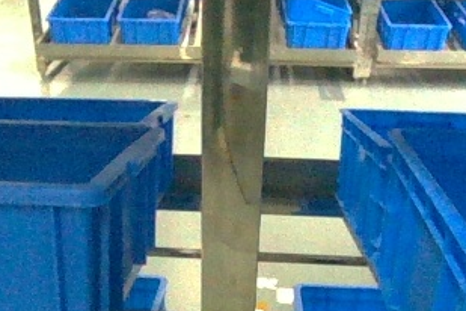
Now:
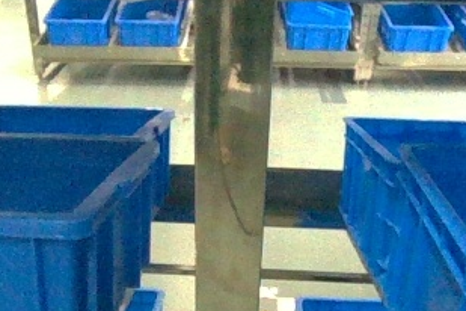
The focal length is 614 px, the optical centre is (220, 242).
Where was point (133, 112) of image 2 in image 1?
[137, 103]
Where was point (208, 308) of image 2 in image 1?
[212, 265]
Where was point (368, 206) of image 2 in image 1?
[362, 190]
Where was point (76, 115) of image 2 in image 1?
[82, 106]
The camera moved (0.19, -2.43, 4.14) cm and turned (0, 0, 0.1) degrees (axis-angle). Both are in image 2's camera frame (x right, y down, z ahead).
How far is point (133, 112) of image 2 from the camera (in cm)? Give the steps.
In image 1: (137, 103)
Lens distortion: small
With the camera's turn undone = (137, 103) rotated by (0, 0, -0.1) degrees = (137, 103)
Disparity in y = 103 - 112 = -9 px, too small to triangulate
Depth ≈ 104.7 cm
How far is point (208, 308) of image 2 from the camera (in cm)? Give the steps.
In image 1: (212, 265)
Lens distortion: small
With the camera's turn undone = (212, 265) rotated by (0, 0, -0.1) degrees = (212, 265)
Disparity in y = 265 - 308 = -43 px
Pixels from centre = 265 - 242 = 23 px
Depth = (focal length * move down - pixels from centre * move ahead) / disparity = (614 * (-2.43) - 23 * 4.14) / (-43) = (-1492.02 - 95.22) / (-43) = -1587.24 / (-43) = 36.9 cm
